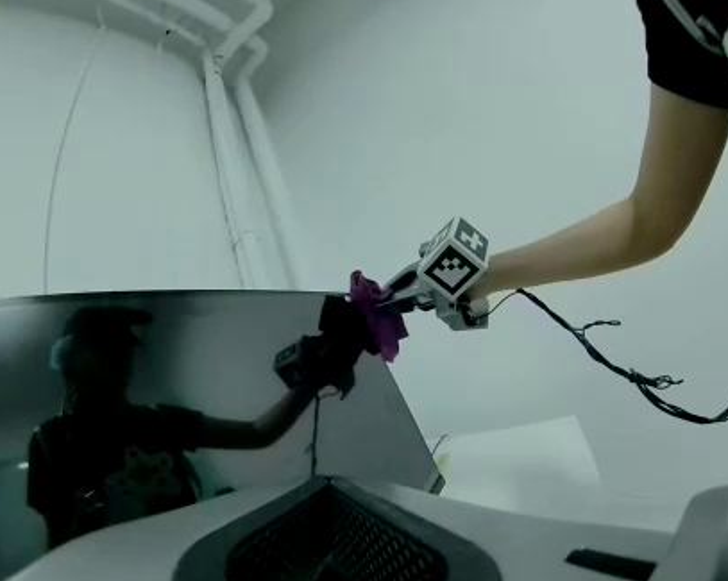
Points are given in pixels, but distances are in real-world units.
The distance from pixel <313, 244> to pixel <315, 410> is 840 millimeters.
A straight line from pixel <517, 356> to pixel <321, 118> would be 1195 millimeters long.
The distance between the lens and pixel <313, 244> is 1041 millimeters.
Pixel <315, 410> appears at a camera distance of 275 millimeters.
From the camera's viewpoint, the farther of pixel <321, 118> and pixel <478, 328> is pixel <321, 118>.
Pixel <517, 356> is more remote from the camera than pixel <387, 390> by 376 millimeters.
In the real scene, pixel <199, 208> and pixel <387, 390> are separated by 798 millimeters, point to point.
